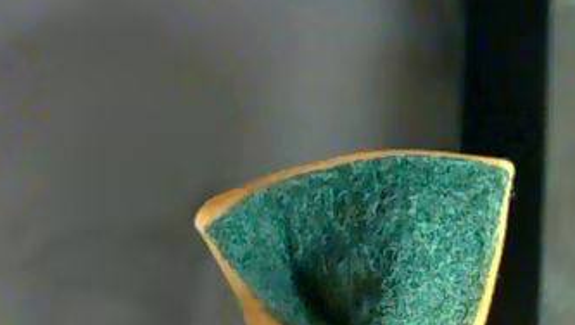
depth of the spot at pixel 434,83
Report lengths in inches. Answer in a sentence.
Looking through the camera, the spot at pixel 434,83 is about 6.7in away.

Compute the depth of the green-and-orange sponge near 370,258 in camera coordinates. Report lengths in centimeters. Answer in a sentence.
The green-and-orange sponge near 370,258 has a depth from the camera of 9.4cm.

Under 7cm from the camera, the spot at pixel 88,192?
No.

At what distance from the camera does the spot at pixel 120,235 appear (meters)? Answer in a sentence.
The distance between the lens and the spot at pixel 120,235 is 0.158m.

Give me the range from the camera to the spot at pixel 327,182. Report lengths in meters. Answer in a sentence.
From where the picture was taken, the spot at pixel 327,182 is about 0.101m away.

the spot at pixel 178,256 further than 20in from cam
No.

